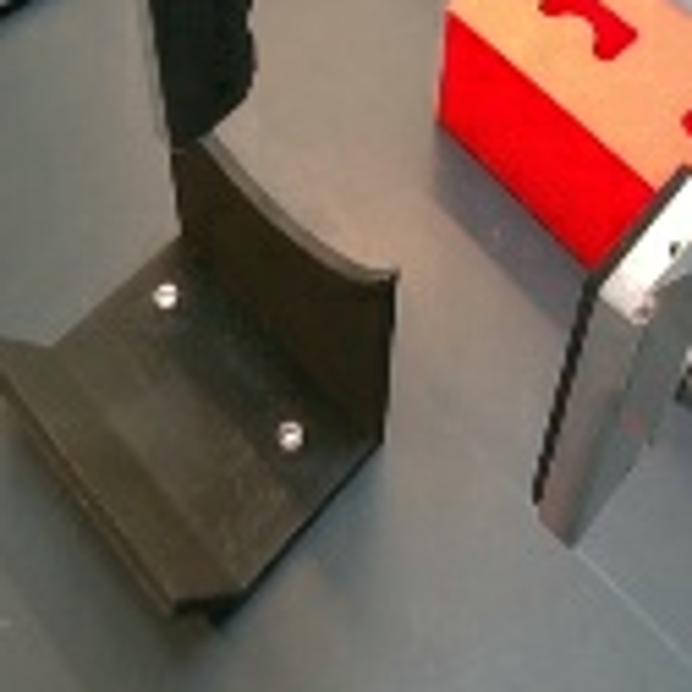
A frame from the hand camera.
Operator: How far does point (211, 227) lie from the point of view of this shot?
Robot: The depth is 36 cm.
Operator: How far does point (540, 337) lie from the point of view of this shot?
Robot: The depth is 37 cm.
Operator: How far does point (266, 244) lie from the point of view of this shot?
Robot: The depth is 33 cm.
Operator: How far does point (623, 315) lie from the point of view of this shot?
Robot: The depth is 11 cm.
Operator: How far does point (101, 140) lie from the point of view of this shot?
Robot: The depth is 43 cm.
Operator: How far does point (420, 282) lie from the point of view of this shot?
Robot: The depth is 39 cm.
